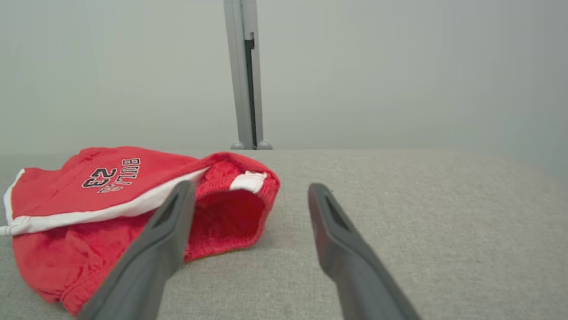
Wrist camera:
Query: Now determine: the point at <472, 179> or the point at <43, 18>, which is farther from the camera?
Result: the point at <43, 18>
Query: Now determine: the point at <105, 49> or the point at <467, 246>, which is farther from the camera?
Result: the point at <105, 49>
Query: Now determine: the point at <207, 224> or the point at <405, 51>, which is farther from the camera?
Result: the point at <405, 51>
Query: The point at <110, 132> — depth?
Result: approx. 73.2 cm
